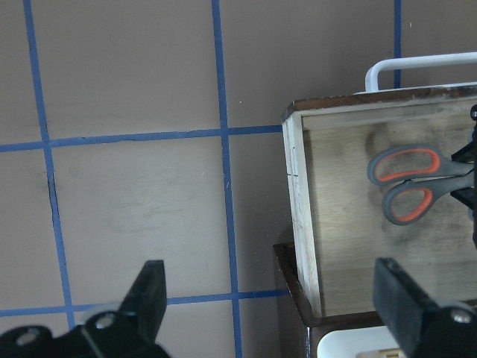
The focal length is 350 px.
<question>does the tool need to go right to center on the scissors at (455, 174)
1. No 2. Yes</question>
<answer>2.</answer>
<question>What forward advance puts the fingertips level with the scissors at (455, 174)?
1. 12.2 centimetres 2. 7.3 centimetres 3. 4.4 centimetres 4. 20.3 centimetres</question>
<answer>4.</answer>
